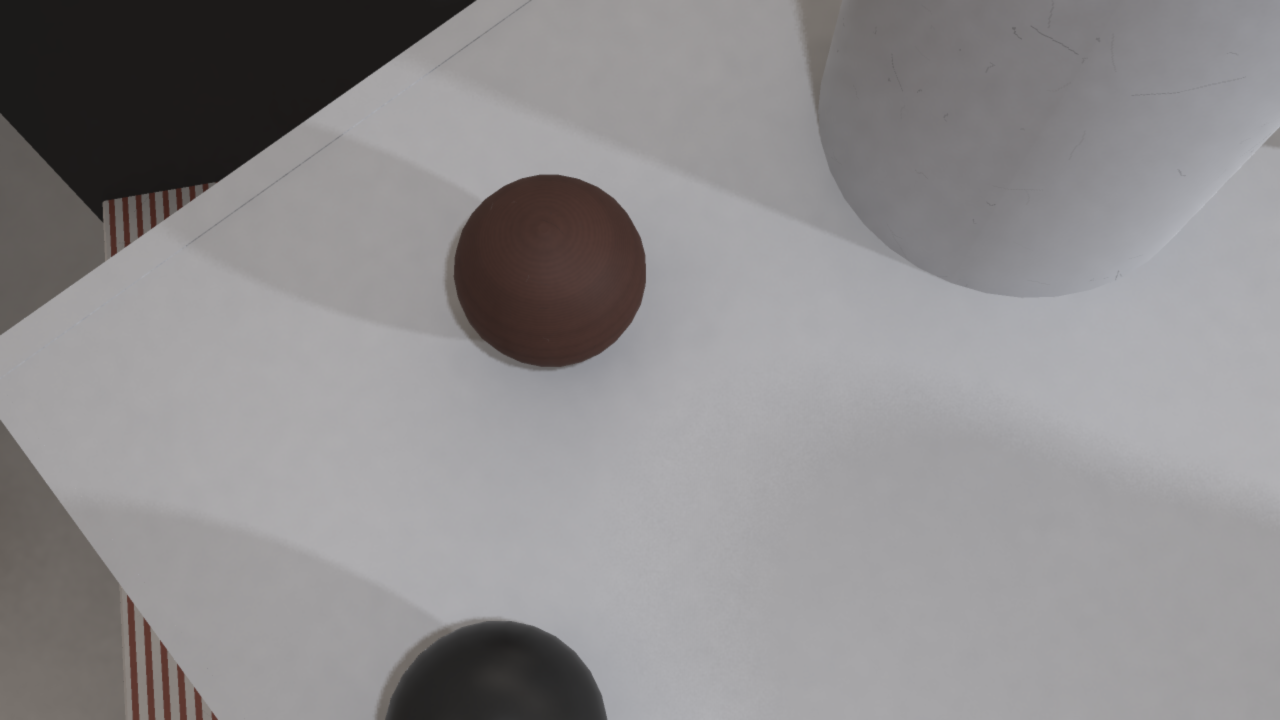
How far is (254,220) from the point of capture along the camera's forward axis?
274mm

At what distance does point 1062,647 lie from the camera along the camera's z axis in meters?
0.24

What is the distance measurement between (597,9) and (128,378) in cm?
14.0

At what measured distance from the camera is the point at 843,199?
276mm

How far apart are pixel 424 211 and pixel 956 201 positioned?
11.9 centimetres

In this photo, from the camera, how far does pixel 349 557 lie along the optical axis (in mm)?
247

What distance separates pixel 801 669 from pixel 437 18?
0.51 metres

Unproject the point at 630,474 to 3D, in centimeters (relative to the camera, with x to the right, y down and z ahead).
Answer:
(-0.2, 2.4, 25.3)

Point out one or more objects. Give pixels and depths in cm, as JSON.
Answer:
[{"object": "ball", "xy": [550, 270], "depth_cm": 22.8}]

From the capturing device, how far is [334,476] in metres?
0.25

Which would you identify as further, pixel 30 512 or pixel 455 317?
pixel 30 512

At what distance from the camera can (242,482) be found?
25.3 cm

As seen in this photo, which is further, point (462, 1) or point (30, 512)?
point (30, 512)

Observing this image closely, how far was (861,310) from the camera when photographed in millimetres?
266

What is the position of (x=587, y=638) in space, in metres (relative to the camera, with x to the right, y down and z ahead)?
(-0.011, 0.056, 0.242)

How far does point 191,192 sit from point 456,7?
0.24 m

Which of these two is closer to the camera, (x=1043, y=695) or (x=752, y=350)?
(x=1043, y=695)

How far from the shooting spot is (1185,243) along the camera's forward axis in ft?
0.89
